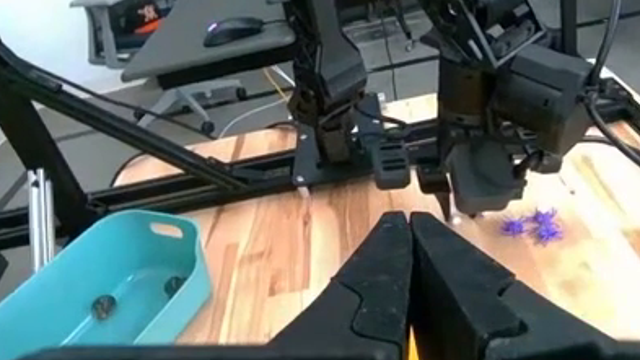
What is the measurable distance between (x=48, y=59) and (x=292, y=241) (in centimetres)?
321.0

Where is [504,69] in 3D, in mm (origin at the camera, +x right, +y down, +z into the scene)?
(151, -91, 415)

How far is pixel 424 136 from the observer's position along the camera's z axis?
707mm

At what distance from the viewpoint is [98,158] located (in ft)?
8.937

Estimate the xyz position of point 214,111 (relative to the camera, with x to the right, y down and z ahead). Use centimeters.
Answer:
(-60.5, -39.9, 308.1)

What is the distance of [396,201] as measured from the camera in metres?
0.628

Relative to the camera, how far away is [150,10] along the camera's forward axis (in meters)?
2.806

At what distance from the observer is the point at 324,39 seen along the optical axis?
0.574 metres

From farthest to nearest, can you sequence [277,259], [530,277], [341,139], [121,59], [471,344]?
[121,59] > [341,139] > [277,259] > [530,277] > [471,344]

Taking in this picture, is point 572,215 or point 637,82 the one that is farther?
point 637,82

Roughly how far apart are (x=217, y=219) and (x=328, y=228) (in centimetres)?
15.9

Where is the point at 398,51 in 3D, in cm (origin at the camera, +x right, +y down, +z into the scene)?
(45.3, -74.3, 297.6)

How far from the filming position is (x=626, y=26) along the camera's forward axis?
8.932ft

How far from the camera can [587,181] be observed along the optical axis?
0.564m

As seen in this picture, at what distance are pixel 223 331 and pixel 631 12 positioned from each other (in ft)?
10.532

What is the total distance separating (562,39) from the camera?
257.0 centimetres

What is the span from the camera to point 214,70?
1071mm

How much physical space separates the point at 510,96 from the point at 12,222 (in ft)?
2.333

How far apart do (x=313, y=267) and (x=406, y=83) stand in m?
2.191

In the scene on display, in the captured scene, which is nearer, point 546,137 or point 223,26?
point 546,137

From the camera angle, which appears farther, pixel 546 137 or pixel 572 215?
pixel 572 215

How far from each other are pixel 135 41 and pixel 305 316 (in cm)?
287.4

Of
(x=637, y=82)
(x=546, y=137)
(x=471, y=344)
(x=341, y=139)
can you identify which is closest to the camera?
(x=471, y=344)
